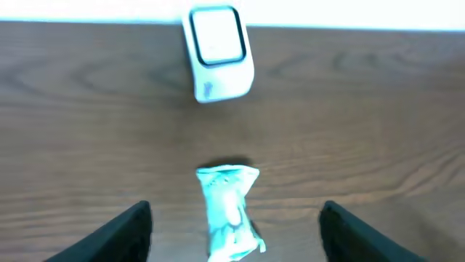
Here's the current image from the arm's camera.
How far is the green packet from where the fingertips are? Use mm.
Around 215 millimeters
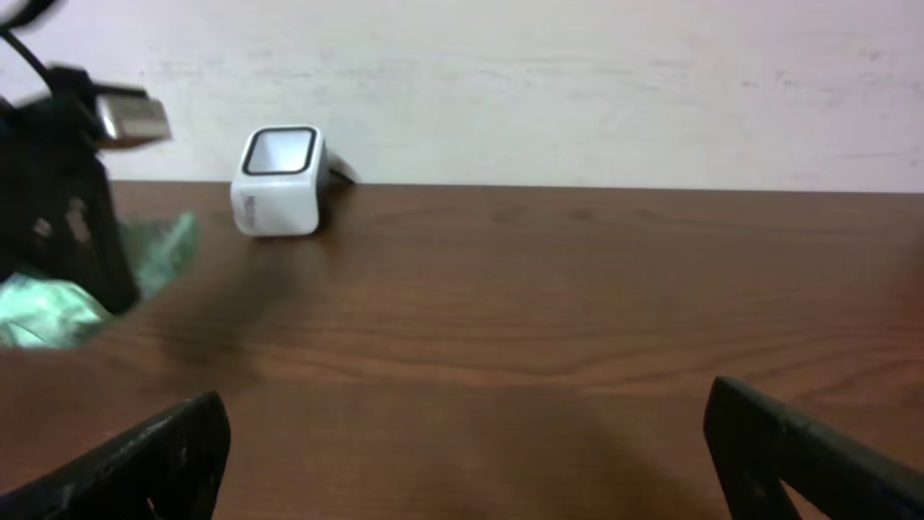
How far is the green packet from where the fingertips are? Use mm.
Around 236 millimeters
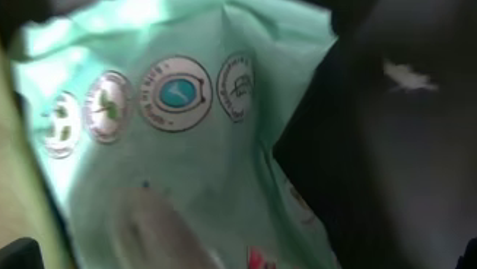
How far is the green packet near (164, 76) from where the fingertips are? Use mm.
Around 41 millimeters
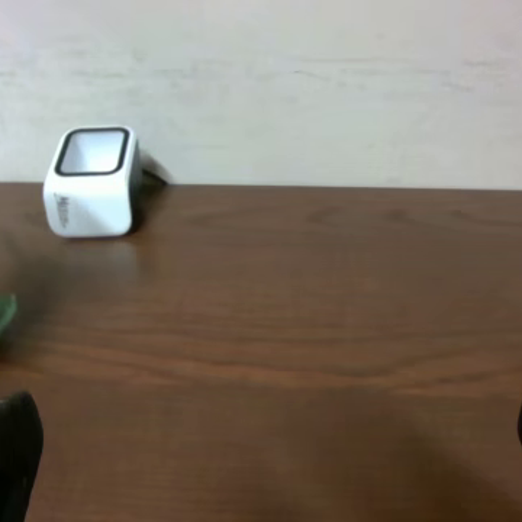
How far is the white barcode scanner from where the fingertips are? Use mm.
Around 442 millimeters
